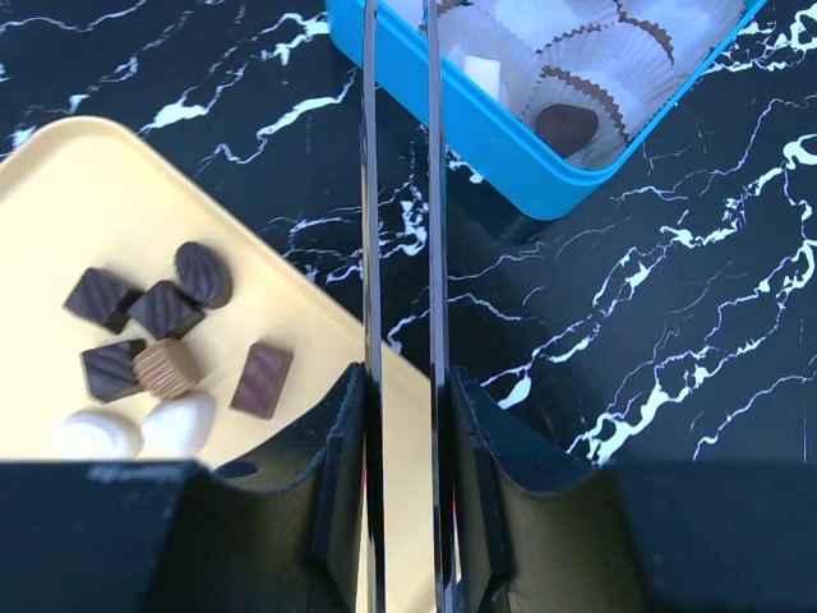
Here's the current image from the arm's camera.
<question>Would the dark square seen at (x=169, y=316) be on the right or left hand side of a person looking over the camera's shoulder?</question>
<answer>left</answer>
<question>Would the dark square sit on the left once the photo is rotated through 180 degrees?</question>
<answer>no</answer>
